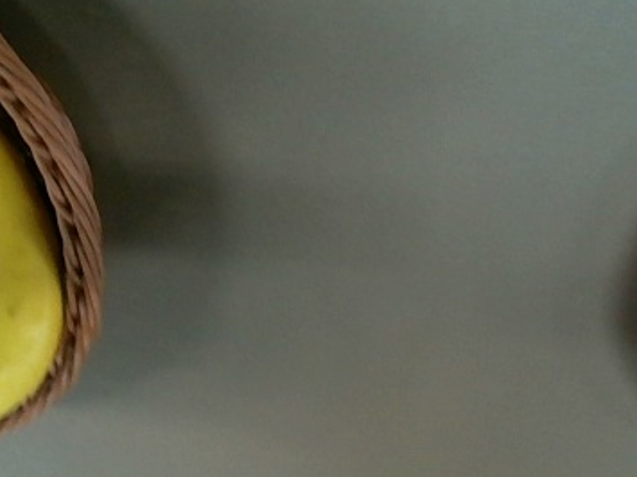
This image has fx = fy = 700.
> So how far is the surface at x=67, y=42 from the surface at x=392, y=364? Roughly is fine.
22 centimetres
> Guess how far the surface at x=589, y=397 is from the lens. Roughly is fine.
36 centimetres
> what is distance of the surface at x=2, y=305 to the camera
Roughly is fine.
27 centimetres
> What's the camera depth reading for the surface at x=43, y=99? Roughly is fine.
25 centimetres
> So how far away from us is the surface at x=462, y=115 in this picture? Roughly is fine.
31 centimetres
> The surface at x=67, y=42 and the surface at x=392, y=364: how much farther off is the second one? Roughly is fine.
5 centimetres
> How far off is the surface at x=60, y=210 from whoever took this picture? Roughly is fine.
26 centimetres
